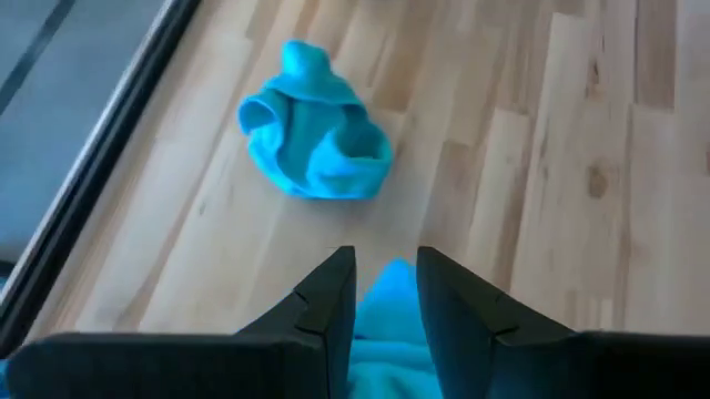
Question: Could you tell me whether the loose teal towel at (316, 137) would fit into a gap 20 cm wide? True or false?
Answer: True

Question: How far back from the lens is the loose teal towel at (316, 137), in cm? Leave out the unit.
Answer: 31.4

